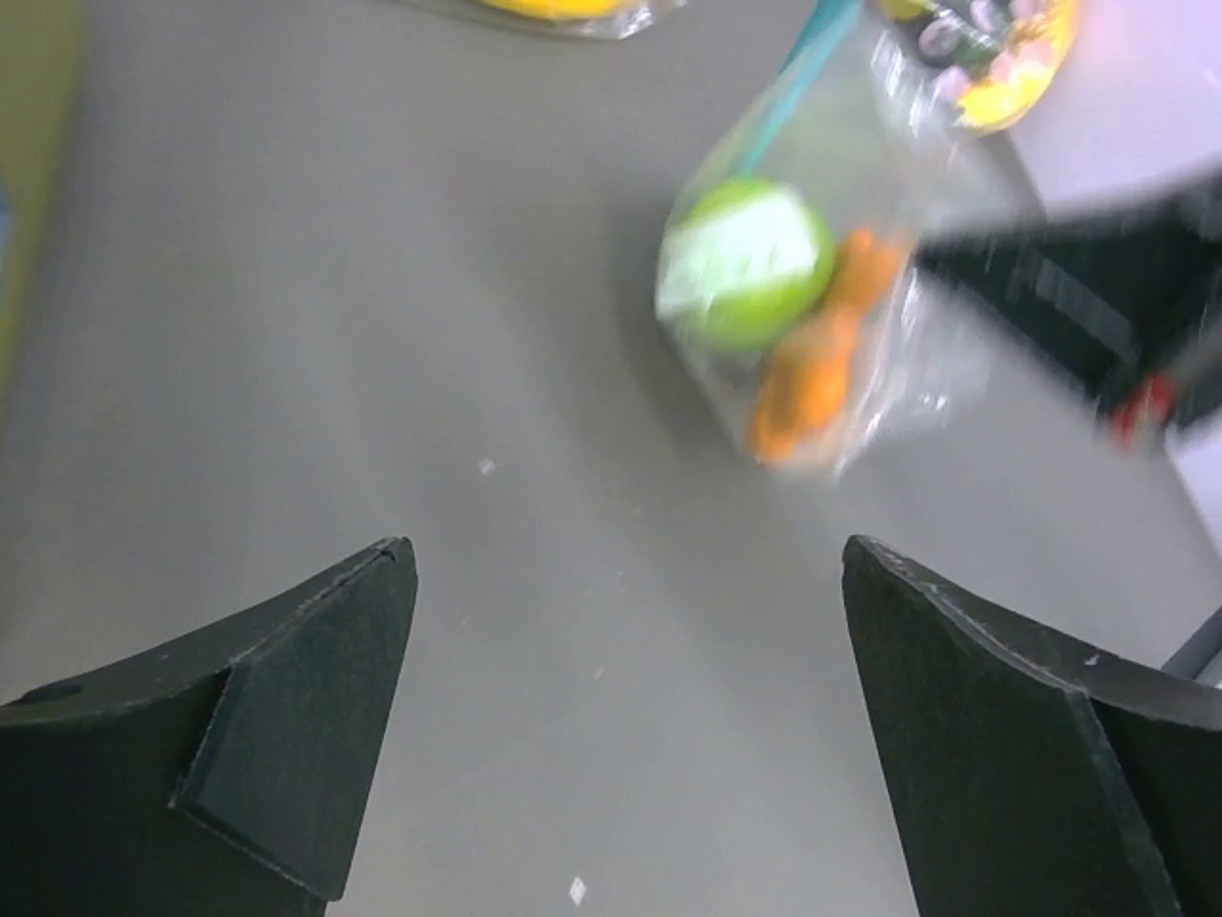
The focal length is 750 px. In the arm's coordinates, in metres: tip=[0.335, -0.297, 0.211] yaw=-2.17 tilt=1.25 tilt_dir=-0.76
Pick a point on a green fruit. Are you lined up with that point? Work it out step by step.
Green fruit: at (749, 258)
Spot straight below the gripper: (434, 641)
Error right in the image ≈ 0.095 m
Error up in the image ≈ 0.150 m
Image right, in the arm's axes = (cos(yaw), sin(yaw)) = (cos(-2.17), sin(-2.17)) = (-0.564, -0.826)
Image up, in the arm's axes = (-sin(yaw), cos(yaw)) = (0.826, -0.564)
Move = error right · image right + error up · image up = 0.095 · (-0.564, -0.826) + 0.150 · (0.826, -0.564) = (0.070, -0.163) m
Goal = tip + move = (0.335, -0.297) + (0.070, -0.163) = (0.405, -0.460) m
Distance to move = √(0.070² + (-0.163)²) = 0.177 m
Lined up (within 0.02 m)? 0.177 ≥ 0.02, so no
